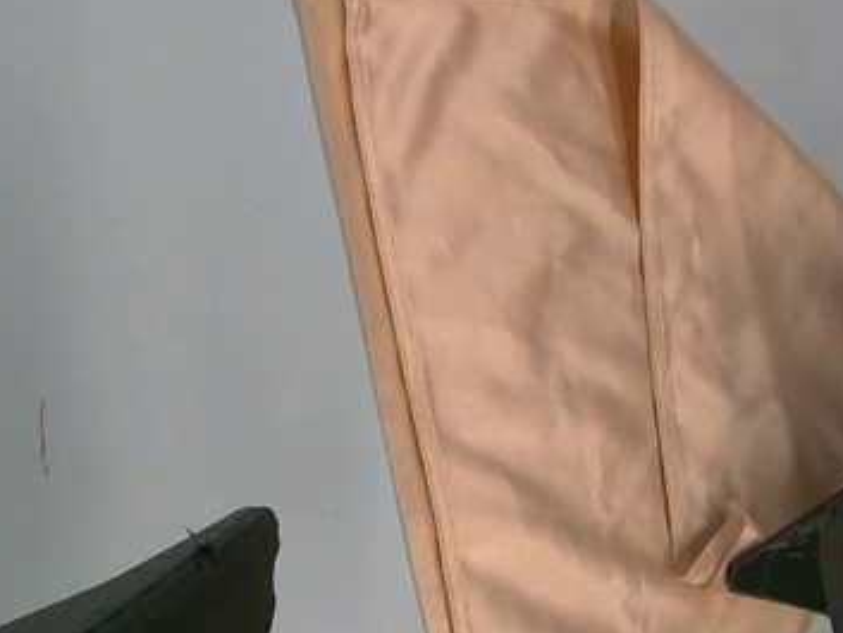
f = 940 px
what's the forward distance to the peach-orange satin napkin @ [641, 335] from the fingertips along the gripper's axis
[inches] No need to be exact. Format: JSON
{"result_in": 8}

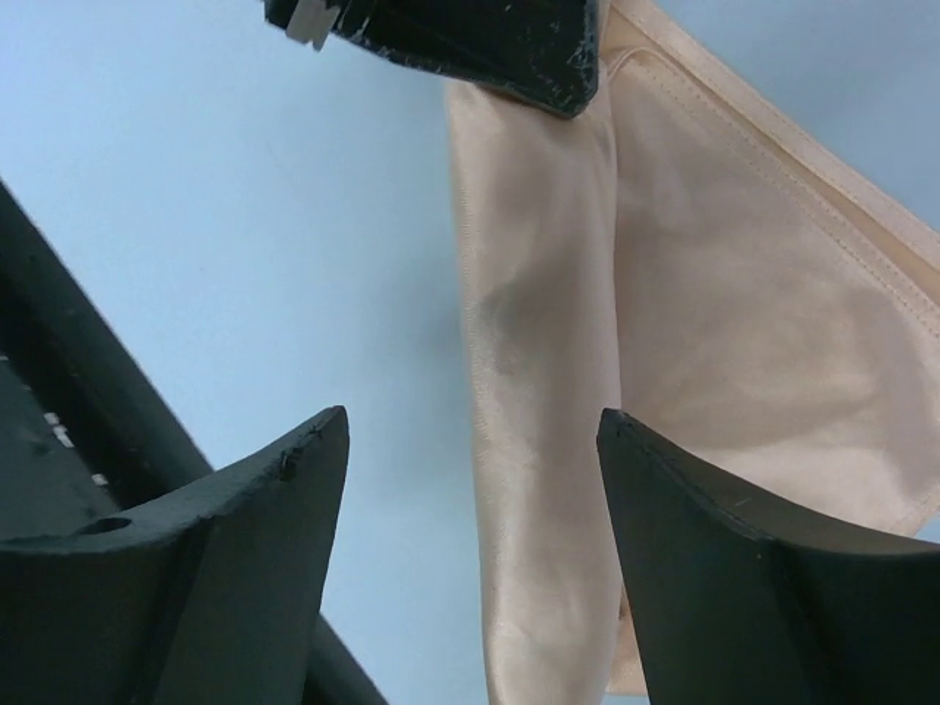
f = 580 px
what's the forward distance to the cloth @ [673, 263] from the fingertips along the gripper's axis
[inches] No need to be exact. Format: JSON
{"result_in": 3}

